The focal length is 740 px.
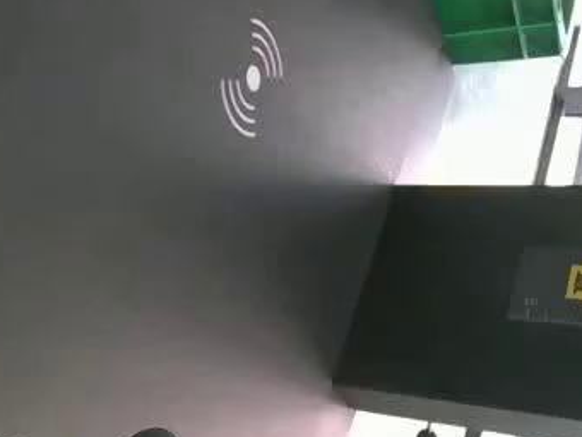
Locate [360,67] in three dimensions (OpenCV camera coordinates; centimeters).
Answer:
(3.8, -8.3, 42.9)

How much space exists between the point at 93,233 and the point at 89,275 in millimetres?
14

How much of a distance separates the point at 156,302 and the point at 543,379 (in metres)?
0.21

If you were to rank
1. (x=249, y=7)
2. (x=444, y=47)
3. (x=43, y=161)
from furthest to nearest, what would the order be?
1. (x=444, y=47)
2. (x=249, y=7)
3. (x=43, y=161)

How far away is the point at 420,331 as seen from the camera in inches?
16.29

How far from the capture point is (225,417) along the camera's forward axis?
1.061 ft

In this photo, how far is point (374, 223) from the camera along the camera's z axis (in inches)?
17.96

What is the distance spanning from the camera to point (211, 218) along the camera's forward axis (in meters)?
0.31

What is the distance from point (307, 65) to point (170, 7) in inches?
4.21

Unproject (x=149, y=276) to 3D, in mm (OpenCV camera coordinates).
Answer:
(-54, 22, 277)

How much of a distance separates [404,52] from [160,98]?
24.4 cm

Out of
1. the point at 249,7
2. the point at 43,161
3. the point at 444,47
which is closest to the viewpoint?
the point at 43,161

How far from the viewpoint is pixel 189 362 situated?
299 millimetres

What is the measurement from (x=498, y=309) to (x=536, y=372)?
1.69 inches

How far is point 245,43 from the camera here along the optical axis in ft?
1.07

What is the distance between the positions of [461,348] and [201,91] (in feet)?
0.66

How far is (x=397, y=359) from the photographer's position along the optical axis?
1.342 feet

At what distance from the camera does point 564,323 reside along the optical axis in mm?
384

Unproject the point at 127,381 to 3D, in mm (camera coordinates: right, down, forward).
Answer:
(-61, 61, 268)

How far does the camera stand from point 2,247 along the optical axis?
0.22m

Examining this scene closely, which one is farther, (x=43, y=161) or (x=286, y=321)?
(x=286, y=321)
